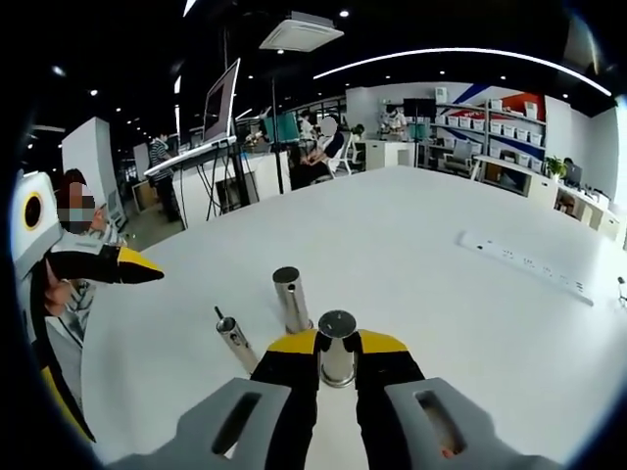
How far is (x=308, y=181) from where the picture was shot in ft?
7.318

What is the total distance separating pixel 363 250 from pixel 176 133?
505.0 cm

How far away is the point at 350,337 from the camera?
3.96 inches

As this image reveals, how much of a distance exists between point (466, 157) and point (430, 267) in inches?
186.69

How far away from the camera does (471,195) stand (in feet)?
1.645

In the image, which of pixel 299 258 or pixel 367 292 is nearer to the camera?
pixel 367 292

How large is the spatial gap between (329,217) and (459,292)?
26.3 cm

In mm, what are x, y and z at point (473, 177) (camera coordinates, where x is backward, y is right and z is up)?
(-2161, 1958, 833)

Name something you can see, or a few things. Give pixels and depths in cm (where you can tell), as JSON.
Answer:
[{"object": "back pin", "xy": [290, 297], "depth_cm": 14.3}, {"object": "white power strip", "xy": [523, 264]}]

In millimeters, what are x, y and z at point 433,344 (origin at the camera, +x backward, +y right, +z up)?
(-145, 92, -88)

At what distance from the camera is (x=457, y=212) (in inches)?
15.15

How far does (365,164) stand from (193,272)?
11.137 feet

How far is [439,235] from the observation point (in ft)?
1.003

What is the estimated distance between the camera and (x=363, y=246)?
0.293 metres

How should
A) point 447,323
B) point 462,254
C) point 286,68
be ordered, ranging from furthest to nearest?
point 286,68 → point 462,254 → point 447,323

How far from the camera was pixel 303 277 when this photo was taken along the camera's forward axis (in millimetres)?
240

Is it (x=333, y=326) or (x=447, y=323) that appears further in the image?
(x=447, y=323)

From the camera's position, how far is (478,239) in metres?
0.284
